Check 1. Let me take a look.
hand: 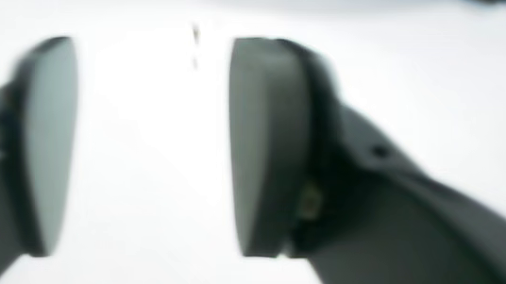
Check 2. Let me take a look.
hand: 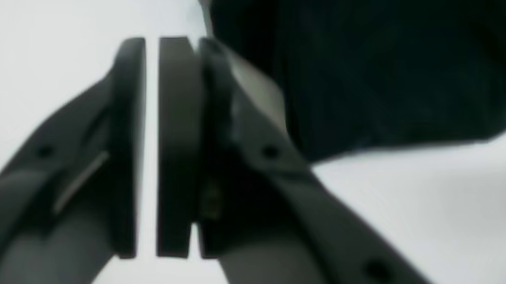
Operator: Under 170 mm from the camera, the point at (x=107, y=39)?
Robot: No.
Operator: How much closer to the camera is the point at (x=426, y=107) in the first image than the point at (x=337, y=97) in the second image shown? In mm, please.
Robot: 94
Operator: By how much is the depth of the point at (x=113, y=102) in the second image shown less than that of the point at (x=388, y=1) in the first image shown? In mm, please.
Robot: 148
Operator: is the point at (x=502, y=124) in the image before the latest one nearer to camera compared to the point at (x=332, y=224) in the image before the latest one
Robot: No.
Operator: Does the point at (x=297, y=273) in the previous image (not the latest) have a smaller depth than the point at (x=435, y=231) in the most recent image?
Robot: Yes.
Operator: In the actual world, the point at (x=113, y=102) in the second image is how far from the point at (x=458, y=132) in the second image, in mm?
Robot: 273
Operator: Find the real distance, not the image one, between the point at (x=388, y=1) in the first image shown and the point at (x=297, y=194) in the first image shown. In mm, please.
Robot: 176
